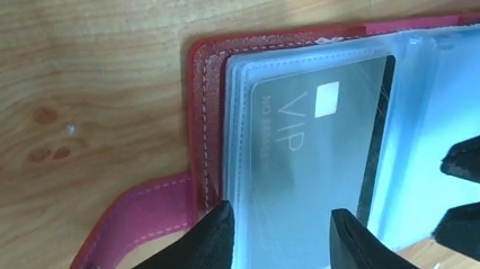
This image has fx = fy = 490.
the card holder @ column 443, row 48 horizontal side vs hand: right
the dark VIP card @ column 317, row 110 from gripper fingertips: 1.3 inches
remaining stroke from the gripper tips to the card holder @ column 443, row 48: 2.1 inches
